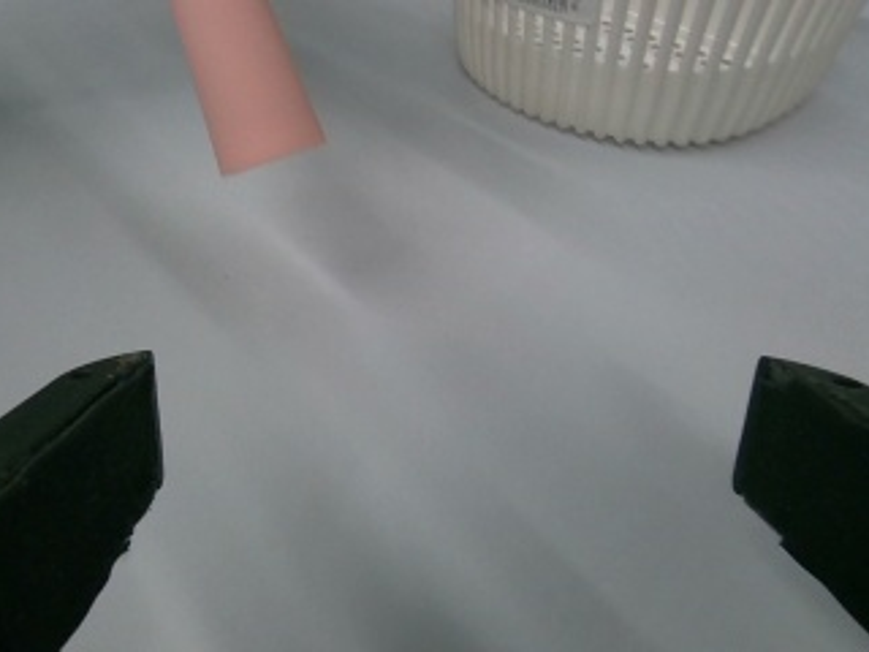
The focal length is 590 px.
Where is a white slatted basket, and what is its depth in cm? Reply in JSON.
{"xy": [677, 74], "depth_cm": 19.0}
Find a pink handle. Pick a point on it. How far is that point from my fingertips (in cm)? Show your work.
Where the fingertips would meet: pixel (434, 360), depth ≈ 11.2 cm
Pink handle: pixel (262, 120), depth ≈ 13.9 cm
Ahead = object depth - fingertip depth = 13.9 - 11.2 = 2.7 cm
Right of the fingertips ≈ -3.8 cm
Down from the fingertips ≈ -5.5 cm
Total distance = √(ahead² + right² + down²) = √(2.7² + (-3.8)² + (-5.5)²) = 7.2 cm
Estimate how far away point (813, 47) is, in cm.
19.1
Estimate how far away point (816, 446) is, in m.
0.08
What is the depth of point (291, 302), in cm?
18.8
